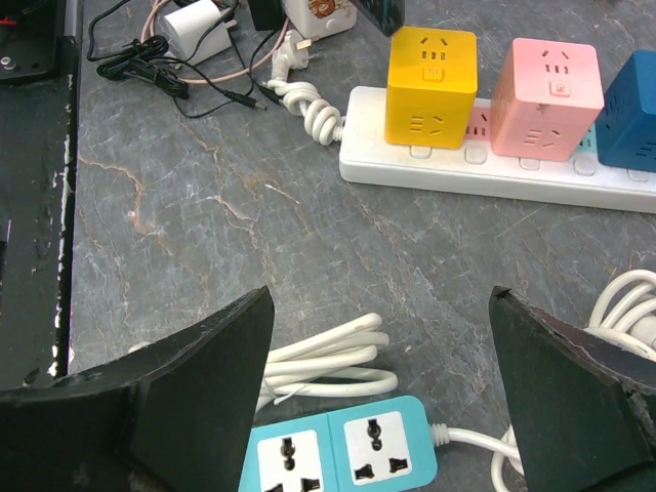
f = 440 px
> Along the approach direction, how far is the white adapter @ <193, 19> past the fingertips? Answer in meters. Tell me briefly.
Approximately 0.305 m.
> How far is the white adapter @ <193, 19> displaced sideways from the gripper fingers? Answer in meters. Tell me briefly.
About 0.162 m left.
